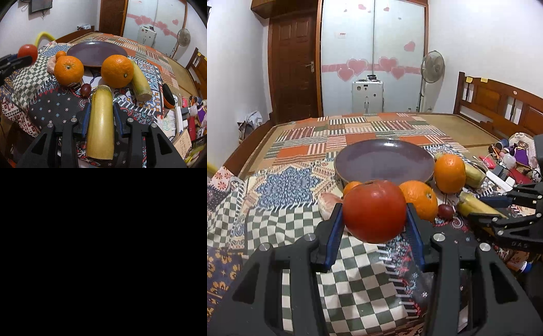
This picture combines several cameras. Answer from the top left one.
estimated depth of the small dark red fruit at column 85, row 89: 14 cm
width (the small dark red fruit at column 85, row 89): 2 cm
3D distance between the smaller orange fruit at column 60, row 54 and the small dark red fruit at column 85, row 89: 13 cm
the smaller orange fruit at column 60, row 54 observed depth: 18 cm
